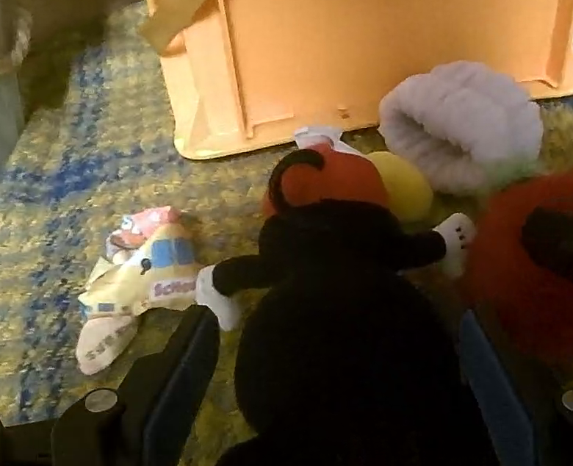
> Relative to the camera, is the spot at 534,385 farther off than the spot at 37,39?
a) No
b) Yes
a) No
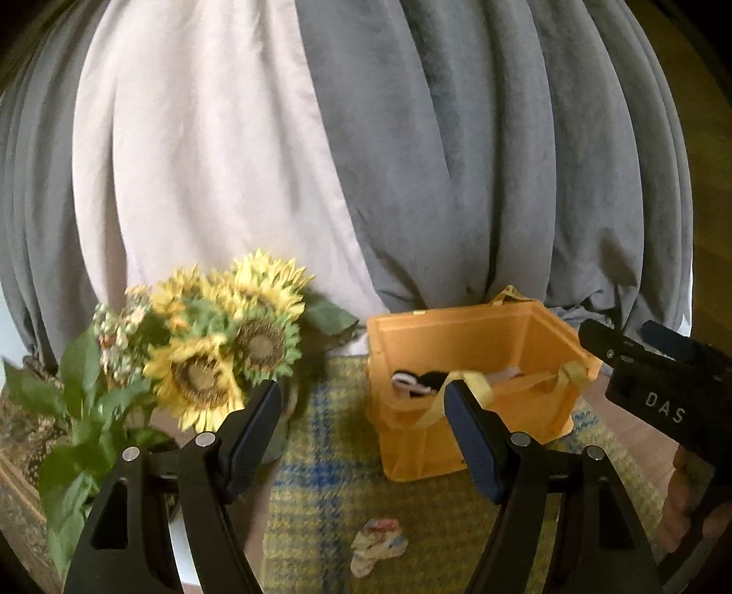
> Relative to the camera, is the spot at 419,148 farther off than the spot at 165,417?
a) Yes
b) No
b) No
